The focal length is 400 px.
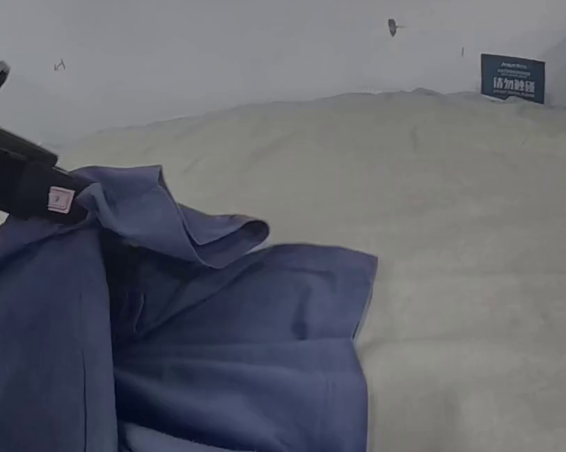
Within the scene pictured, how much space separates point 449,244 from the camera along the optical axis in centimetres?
31.3

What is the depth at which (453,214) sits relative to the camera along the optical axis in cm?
35.6

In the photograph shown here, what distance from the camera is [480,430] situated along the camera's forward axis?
0.168m

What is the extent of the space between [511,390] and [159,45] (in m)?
1.154

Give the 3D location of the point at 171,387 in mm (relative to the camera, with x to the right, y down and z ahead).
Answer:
(-61, 86, 196)

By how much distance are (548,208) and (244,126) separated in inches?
21.98

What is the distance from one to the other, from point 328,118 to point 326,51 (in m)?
0.372

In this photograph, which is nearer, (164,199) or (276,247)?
(164,199)

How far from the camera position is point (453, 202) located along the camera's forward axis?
14.74 inches

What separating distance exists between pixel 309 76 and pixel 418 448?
993 mm

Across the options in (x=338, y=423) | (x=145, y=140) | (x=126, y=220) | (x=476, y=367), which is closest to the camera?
(x=338, y=423)

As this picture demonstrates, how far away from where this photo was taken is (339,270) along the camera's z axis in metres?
0.289

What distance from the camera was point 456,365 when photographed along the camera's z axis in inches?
8.16

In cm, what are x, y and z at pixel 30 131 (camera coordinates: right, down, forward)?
(-87.9, -39.8, 123.8)

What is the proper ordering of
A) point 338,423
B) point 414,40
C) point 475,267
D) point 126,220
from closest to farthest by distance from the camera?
point 338,423
point 126,220
point 475,267
point 414,40

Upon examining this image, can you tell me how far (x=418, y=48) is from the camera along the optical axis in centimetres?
93.2

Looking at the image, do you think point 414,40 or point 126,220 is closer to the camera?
point 126,220

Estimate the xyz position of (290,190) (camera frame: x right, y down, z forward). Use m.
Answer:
(0.008, -0.039, 0.434)

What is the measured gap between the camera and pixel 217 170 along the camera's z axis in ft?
1.758

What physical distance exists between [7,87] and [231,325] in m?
1.444

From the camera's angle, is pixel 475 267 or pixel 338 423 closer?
pixel 338 423

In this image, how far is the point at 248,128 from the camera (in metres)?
0.726

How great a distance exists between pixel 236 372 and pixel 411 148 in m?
0.421
